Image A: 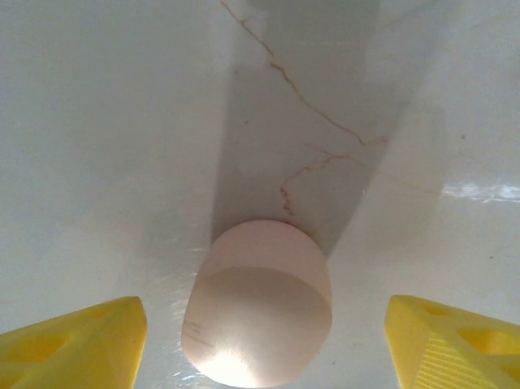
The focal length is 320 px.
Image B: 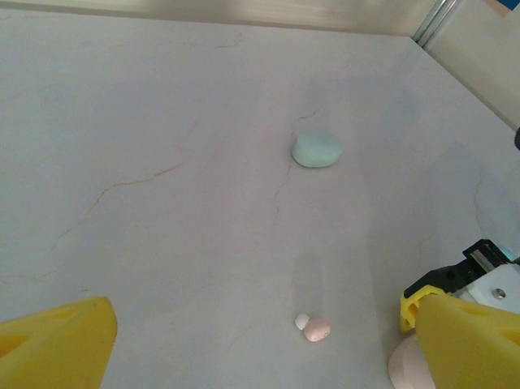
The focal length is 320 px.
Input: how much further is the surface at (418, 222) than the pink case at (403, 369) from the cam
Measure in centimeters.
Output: 13.1 cm
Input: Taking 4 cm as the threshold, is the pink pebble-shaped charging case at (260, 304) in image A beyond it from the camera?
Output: Yes
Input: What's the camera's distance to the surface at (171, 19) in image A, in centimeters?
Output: 7.3 cm
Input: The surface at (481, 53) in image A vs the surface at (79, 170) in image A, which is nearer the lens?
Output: The surface at (481, 53) in image A
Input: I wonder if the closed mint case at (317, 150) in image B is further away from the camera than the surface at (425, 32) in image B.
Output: No
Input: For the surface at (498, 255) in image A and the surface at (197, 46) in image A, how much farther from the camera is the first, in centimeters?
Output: 2.1 cm
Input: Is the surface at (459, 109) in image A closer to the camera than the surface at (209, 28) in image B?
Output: Yes
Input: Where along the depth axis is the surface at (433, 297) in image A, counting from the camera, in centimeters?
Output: 10.8 cm
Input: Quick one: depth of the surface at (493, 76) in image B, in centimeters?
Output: 67.2 cm
